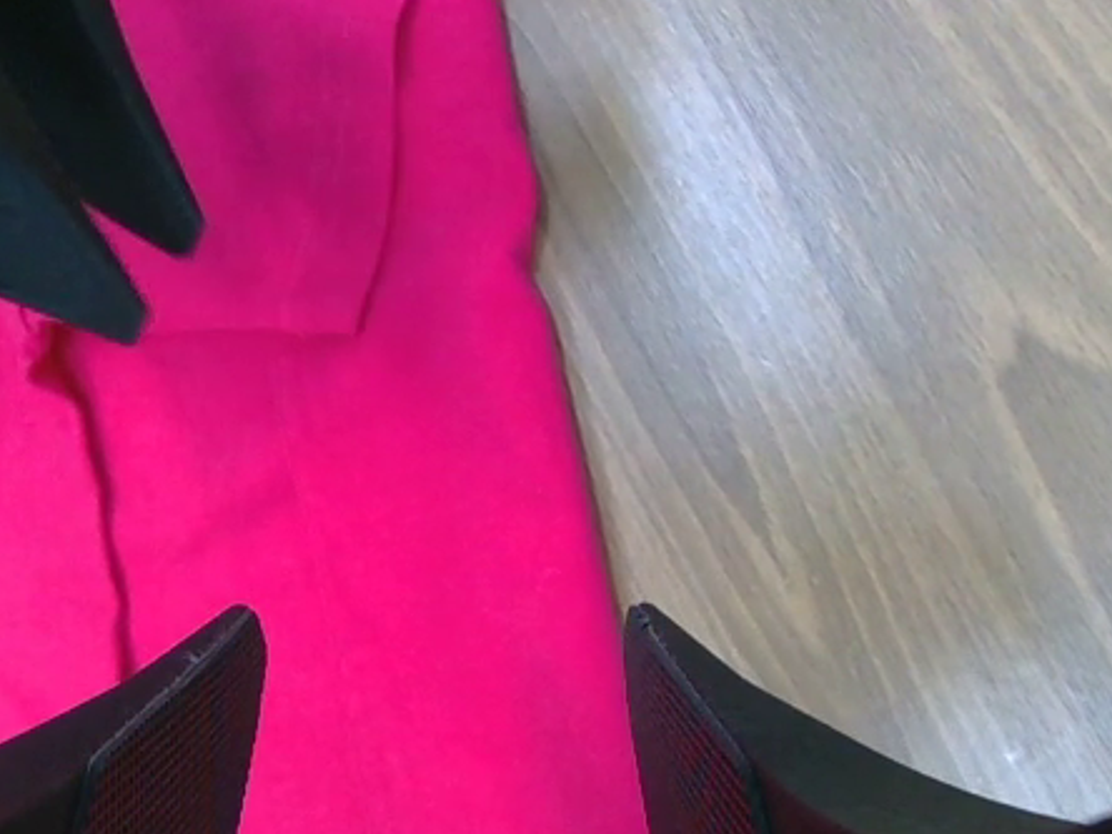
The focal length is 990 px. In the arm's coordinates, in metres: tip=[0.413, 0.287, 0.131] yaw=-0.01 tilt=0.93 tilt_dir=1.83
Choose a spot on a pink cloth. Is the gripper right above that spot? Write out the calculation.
Pink cloth: pixel (329, 444)
Spot straight below the gripper: (599, 580)
Offset right in the picture ≈ -0.076 m
Offset up in the picture ≈ 0.037 m
Picture right, in the arm's axes = (cos(yaw), sin(yaw)) = (cos(-0.01), sin(-0.01)) = (1.000, -0.010)
Picture up, in the arm's axes = (-sin(yaw), cos(yaw)) = (0.010, 1.000)
Move = offset right × picture right + offset up × picture up = -0.076 × (1.000, -0.010) + 0.037 × (0.010, 1.000) = (-0.076, 0.038) m
New position = tip + move = (0.413, 0.287) + (-0.076, 0.038) = (0.337, 0.325) m
Length of the move = √((-0.076)² + 0.038²) = 0.085 m
Lined up (within 0.02 m)? 0.085 ≥ 0.02, so no
